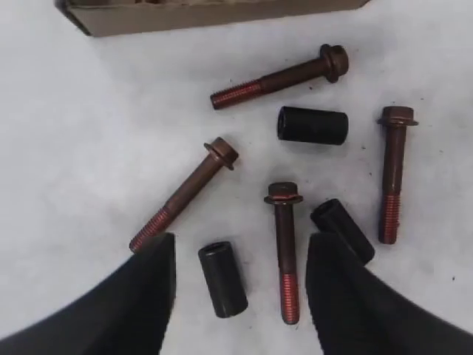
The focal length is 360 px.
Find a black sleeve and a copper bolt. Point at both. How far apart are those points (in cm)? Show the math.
Black sleeve: pixel (222, 278), depth ≈ 18.3 cm
Copper bolt: pixel (285, 251), depth ≈ 19.1 cm
Gap in the image plane ≈ 3.4 cm
Depth gap = 19.1 - 18.3 = 0.8 cm
Total distance = sqrt(gap in the image plane^2 + depth gap^2) = sqrt(3.4^2 + 0.8^2) = 3.5 cm
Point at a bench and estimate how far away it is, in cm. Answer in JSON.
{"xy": [75, 147], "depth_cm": 19.1}
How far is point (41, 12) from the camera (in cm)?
18.8
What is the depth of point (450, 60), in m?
0.208
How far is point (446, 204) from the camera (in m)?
0.207
